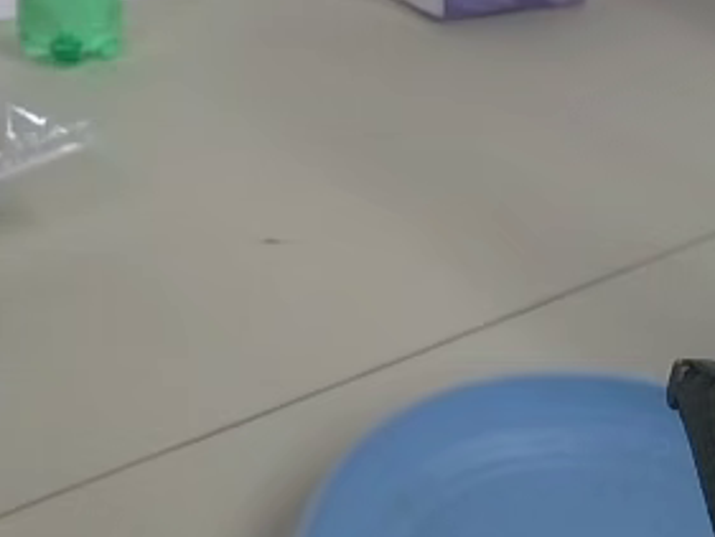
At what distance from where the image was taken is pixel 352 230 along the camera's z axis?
454mm

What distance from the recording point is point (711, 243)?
1.570 ft

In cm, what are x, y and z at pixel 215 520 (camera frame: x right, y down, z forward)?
(-4.3, 7.7, 29.9)

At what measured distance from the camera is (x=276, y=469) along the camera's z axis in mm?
322

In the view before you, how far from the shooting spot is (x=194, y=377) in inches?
14.04

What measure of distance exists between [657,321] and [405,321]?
10.3 centimetres

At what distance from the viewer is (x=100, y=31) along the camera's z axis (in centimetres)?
58.4

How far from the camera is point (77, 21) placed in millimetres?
571

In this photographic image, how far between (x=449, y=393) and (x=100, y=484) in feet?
0.38

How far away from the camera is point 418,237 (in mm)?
453

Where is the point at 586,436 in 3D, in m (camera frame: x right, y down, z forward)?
(0.074, 0.055, 0.337)

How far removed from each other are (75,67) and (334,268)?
251 mm

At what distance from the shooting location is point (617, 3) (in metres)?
0.75

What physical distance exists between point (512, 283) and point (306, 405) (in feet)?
0.40

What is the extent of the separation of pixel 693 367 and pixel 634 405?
246 millimetres

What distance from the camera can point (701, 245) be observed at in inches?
18.71

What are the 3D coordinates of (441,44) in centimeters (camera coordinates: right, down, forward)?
(5.2, -14.3, 66.1)

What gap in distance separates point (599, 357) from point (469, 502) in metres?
0.11
